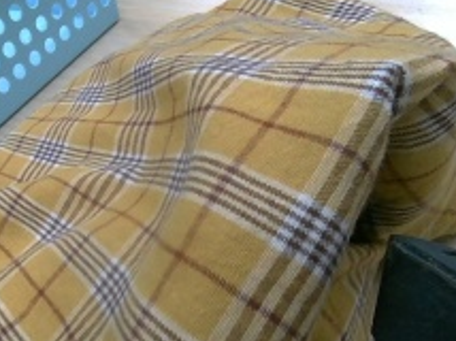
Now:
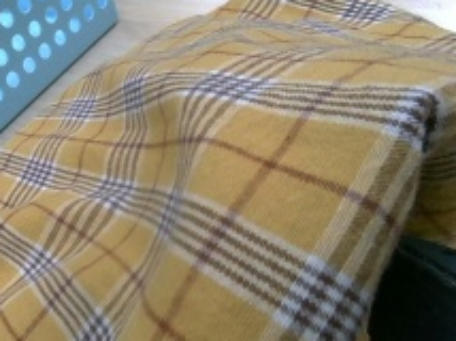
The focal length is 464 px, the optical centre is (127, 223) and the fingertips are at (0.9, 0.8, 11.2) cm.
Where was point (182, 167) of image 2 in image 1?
[191, 132]
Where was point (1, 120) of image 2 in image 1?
[7, 109]
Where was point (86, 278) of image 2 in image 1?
[102, 235]
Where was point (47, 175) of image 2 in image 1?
[60, 154]
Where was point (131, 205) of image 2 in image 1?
[140, 175]
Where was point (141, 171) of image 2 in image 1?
[150, 145]
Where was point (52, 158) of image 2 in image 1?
[64, 138]
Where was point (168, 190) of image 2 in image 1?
[177, 156]
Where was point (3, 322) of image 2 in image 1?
[24, 277]
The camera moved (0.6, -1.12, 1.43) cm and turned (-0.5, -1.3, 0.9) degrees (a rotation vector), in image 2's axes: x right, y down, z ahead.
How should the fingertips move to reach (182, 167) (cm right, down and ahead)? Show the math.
Match in image 1: (191, 132)
Lens distortion: small
Without the rotation = (191, 132) rotated by (0.5, 1.3, -0.9) degrees = (200, 126)
Disparity in y = 126 - 167 = -41 px
Pixels from centre = 126 - 223 = -97 px
Depth = (focal length * move down - pixels from centre * move ahead) / disparity = (464 * (-1.12) - (-97) * 1.43) / (-41) = (-519.68 - (-138.71)) / (-41) = -380.97 / (-41) = 9.3 cm
Right of the camera = (x - centre x) * depth / focal length = (182 - 127) * 9.3 / 464 = 1.1 cm
Down from the camera = (y - centre y) * depth / focal length = (167 - 223) * 9.3 / 464 = -1.1 cm
Offset = (right, down, depth) - fingertips = (1.1, -1.1, 9.3) - (0.9, 0.8, 11.2) = (0.2, -1.9, -1.9) cm
Between the fingers? no
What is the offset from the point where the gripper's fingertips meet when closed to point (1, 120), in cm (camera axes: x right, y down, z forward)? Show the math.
Match in image 1: (7, 109)
Lens distortion: small
Without the rotation = (7, 109) rotated by (0.5, 1.3, -0.9) degrees = (16, 107)
Disparity in x = 16 - 1 = 15 px
Pixels from centre = 16 - 127 = -111 px
Depth = (focal length * move right - pixels from centre * move ahead) / disparity = (464 * 0.6 - (-111) * 1.43) / 15 = (278.4 - (-158.73)) / 15 = 437.13 / 15 = 29.1 cm
Right of the camera = (x - centre x) * depth / focal length = (1 - 127) * 29.1 / 464 = -7.9 cm
Down from the camera = (y - centre y) * depth / focal length = (120 - 223) * 29.1 / 464 = -6.5 cm
Offset = (right, down, depth) - fingertips = (-7.9, -6.5, 29.1) - (0.9, 0.8, 11.2) = (-8.8, -7.3, 17.9) cm
Between the fingers? no
